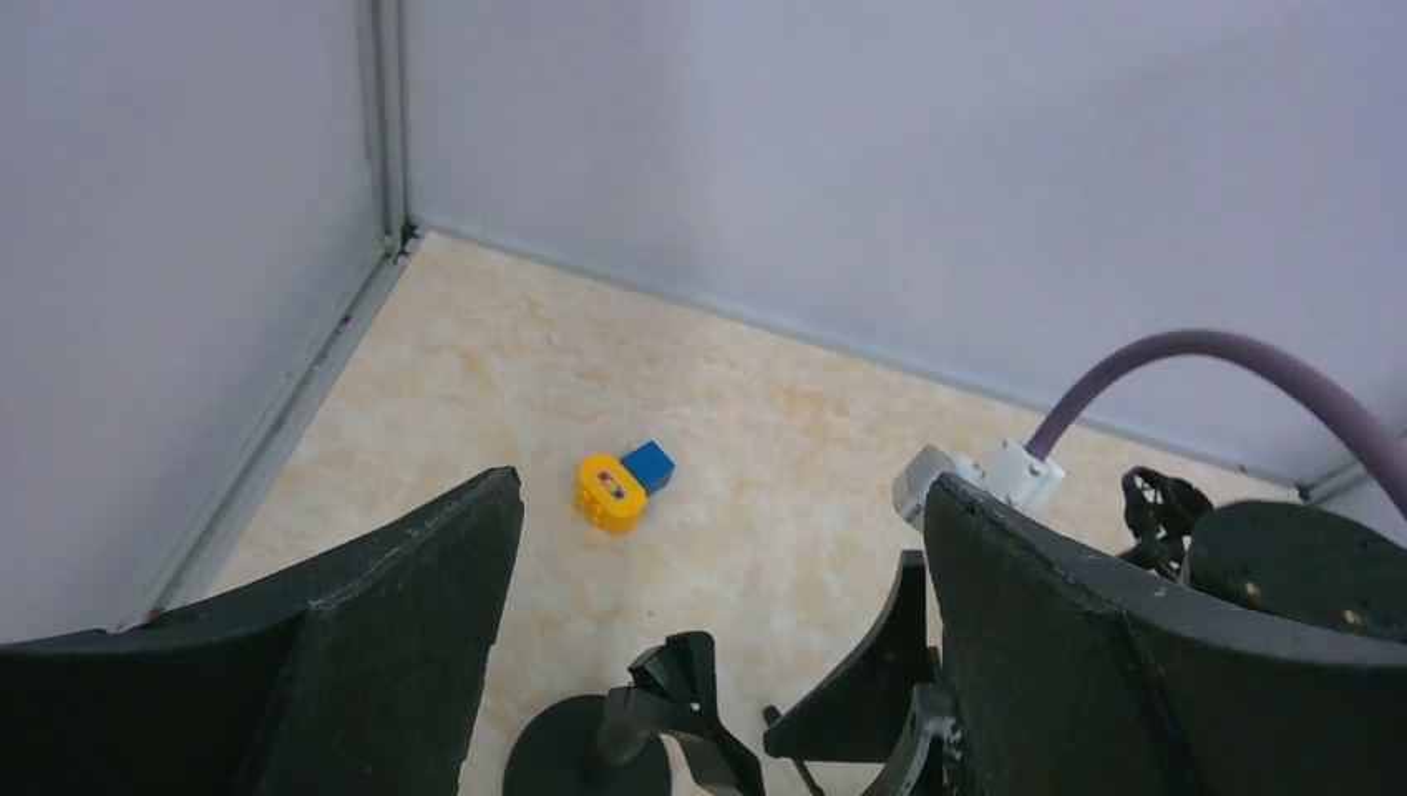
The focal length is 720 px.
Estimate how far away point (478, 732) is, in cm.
47.4
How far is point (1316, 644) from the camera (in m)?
0.064
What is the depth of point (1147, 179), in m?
0.664
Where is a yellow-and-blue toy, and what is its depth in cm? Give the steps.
Pixel: (618, 481)
Edges: (589, 518), (649, 441)
Size in the image = sqrt((649 - 589)^2 + (518 - 441)^2) = 98 px
True size: about 8.3 cm
Distance = focal length * true size / size in the image = 720 * 8.3 / 98 = 61.0 cm
